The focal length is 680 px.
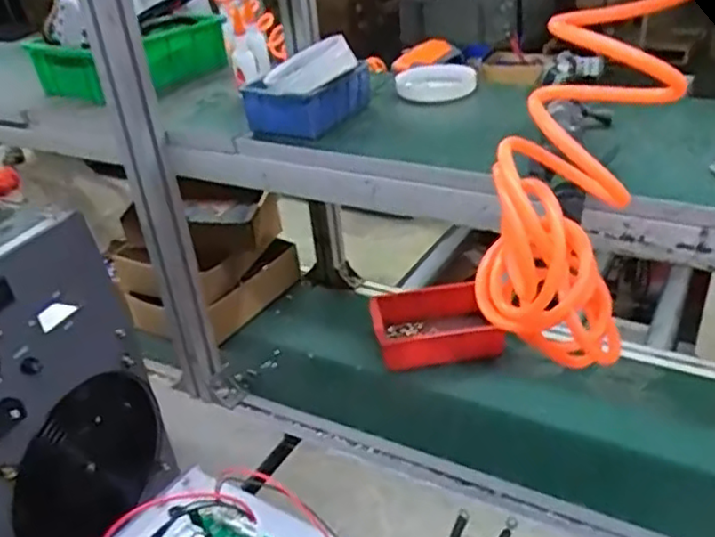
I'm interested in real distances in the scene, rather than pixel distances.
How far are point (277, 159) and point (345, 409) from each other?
39.2 cm

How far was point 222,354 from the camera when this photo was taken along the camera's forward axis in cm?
104.3

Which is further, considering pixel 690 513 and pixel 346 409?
pixel 346 409

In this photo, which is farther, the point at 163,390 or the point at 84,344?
the point at 163,390

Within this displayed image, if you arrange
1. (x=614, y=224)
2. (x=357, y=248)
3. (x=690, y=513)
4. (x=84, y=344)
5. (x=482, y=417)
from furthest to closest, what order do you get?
1. (x=357, y=248)
2. (x=482, y=417)
3. (x=690, y=513)
4. (x=84, y=344)
5. (x=614, y=224)

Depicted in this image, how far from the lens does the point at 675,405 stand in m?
0.88

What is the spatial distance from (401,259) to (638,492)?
61.5 centimetres

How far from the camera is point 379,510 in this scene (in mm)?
797

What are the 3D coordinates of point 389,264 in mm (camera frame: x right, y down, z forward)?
(59, -7, 1264)

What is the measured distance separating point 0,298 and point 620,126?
0.61 meters

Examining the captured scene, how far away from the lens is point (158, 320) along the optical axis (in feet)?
3.63

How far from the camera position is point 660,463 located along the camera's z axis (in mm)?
782

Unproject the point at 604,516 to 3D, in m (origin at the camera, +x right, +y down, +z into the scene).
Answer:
(0.283, 0.284, 0.765)

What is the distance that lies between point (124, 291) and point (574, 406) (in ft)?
2.33

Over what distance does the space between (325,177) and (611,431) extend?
0.52m

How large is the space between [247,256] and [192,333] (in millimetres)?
180

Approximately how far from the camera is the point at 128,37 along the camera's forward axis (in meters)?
0.74

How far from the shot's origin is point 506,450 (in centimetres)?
84.7

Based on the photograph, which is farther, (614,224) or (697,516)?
(697,516)

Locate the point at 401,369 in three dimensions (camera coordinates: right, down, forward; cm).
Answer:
(6.4, 14.5, 98.3)

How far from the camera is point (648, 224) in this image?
56.5 cm

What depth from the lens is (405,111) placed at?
84.1 cm

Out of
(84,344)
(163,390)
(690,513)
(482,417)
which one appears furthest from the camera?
(163,390)
